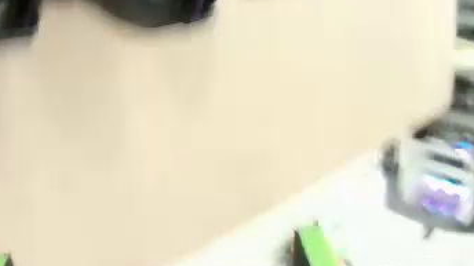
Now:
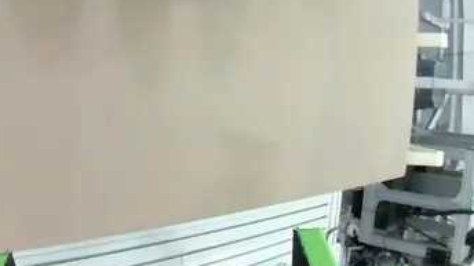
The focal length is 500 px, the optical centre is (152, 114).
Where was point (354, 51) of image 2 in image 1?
[375, 3]
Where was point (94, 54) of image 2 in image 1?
[34, 154]
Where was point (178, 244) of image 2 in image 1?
hidden
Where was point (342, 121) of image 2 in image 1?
[364, 88]
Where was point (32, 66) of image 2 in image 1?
out of view
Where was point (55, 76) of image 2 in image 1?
out of view
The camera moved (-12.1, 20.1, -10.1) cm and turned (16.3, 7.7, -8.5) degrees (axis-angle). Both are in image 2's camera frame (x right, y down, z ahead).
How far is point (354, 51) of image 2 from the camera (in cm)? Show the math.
In image 1: (375, 3)
Lens distortion: too large to triangulate
Depth by eye ≈ 86.6 cm
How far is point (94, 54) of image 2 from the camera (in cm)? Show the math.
In image 1: (34, 154)
Lens distortion: small
Without the rotation = (34, 154) rotated by (-16.3, -7.7, 8.5) degrees = (-66, 284)
Disparity in y = 284 - 54 = 230 px
Pixels from centre = 284 - 114 = 170 px
Depth = (focal length * move down - pixels from centre * move ahead) / disparity = (500 * 20.1 - 170 * (-10.1)) / 230 = (10050 - (-1717)) / 230 = 11767 / 230 = 51.2 cm
